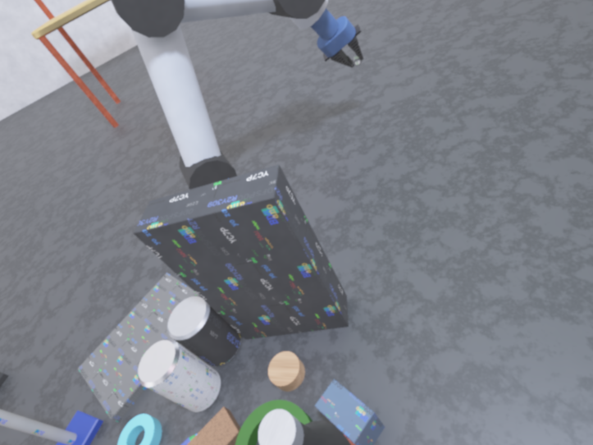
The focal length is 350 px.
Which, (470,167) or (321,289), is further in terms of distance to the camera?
(470,167)

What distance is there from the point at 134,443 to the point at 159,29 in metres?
0.659

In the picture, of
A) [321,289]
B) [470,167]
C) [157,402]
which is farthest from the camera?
[470,167]

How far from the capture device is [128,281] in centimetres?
82.6

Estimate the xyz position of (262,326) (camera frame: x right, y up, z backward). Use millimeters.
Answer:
(-55, -166, -557)

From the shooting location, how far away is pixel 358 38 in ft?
4.247

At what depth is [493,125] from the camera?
0.721 metres

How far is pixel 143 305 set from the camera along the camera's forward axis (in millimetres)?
723

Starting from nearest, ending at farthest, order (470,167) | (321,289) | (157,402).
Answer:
(321,289)
(157,402)
(470,167)

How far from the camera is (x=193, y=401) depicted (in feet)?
1.678

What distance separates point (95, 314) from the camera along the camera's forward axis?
78.8 centimetres

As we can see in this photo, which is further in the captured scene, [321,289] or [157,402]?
[157,402]

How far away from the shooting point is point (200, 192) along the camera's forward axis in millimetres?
408

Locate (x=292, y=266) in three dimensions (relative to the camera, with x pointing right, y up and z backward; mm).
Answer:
(-5, -55, -434)

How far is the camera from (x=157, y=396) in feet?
1.925

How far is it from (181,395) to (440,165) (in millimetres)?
616

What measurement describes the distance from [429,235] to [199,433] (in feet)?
1.550

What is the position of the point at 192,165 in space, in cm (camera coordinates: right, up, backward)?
(-22.0, 12.1, -73.1)

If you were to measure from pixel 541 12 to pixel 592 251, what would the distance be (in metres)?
0.818

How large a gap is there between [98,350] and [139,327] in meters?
0.091

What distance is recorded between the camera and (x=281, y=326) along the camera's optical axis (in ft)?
1.814

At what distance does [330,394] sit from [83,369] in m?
0.512

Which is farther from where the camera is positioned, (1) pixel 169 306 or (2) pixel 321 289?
(1) pixel 169 306
